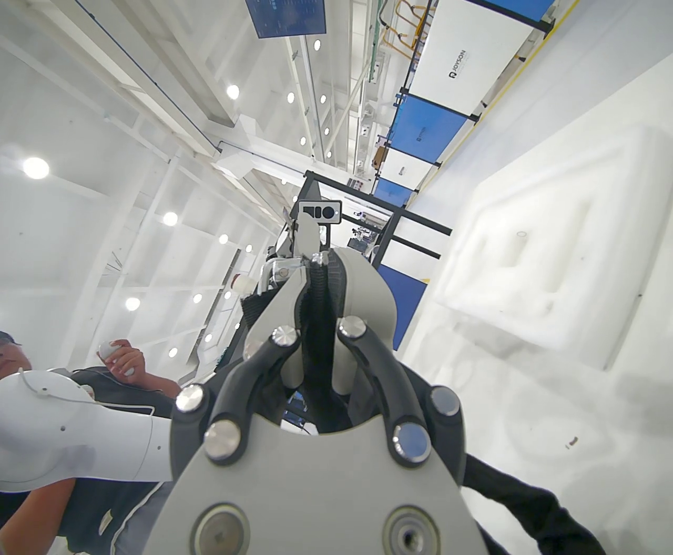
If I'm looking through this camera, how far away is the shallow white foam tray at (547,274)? 23.4 centimeters
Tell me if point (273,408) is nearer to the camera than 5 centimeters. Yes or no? no
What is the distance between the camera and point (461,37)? 222.2 centimeters
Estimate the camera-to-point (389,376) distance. 7.0 centimeters
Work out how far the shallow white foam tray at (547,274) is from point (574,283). 3.7 centimeters
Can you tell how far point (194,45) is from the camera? 275.5 centimeters
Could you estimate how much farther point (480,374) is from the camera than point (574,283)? 11.8 centimeters
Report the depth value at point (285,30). 269.3 centimeters
